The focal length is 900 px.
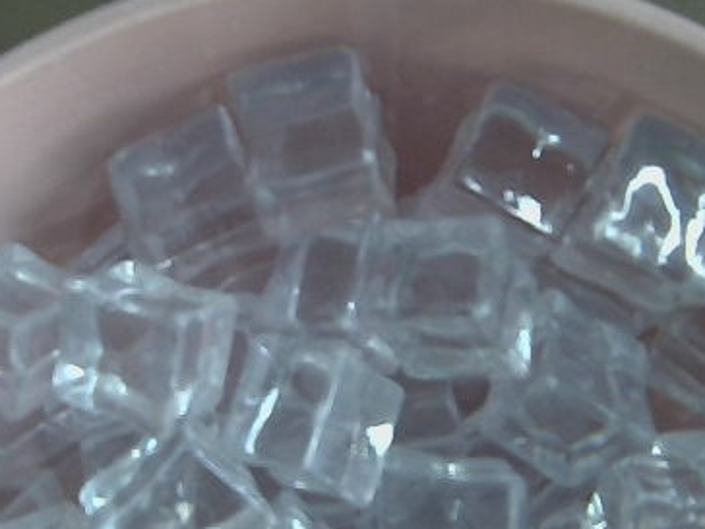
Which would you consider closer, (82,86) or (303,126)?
(82,86)

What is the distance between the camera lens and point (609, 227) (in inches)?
5.68

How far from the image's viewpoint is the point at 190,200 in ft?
0.513

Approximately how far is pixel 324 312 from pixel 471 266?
0.083 feet

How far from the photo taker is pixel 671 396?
0.525ft

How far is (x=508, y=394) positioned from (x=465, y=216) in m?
0.031

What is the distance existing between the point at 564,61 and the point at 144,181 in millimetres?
73

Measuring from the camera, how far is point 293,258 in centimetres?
15.4

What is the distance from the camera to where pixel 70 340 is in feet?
0.478

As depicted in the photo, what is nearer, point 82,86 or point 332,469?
point 82,86

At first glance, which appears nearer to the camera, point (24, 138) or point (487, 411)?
point (24, 138)

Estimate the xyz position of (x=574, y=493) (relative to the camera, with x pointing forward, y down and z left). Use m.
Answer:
(0.160, 0.039, -0.038)

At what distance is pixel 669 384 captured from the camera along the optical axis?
160mm

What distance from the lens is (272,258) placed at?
15.7 cm

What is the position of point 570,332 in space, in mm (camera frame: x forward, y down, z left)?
(156, 11, -37)

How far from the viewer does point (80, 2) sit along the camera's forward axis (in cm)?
20.7

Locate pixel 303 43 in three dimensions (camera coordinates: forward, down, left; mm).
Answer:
(138, -34, 8)

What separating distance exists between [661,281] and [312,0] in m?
0.071

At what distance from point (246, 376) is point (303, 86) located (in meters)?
0.049

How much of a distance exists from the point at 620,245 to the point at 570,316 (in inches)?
0.69

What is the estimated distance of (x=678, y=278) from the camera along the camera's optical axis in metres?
0.146
